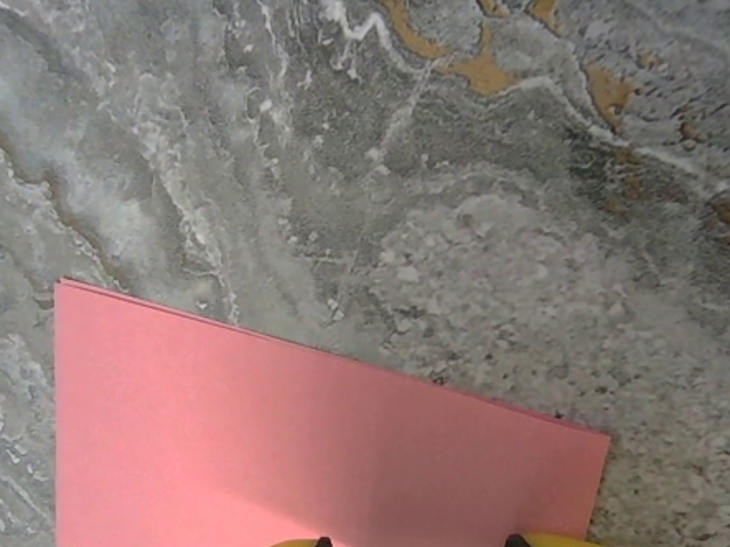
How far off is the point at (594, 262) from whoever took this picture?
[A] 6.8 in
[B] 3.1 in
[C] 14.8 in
B

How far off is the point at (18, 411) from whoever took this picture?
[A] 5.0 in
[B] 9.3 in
A

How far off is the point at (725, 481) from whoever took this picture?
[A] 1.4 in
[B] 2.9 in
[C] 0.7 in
B

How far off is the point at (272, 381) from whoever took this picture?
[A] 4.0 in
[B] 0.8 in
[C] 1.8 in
A

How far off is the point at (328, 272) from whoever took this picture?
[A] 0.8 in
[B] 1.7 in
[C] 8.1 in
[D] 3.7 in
D

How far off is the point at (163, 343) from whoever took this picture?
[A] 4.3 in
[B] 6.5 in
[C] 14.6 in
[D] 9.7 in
A

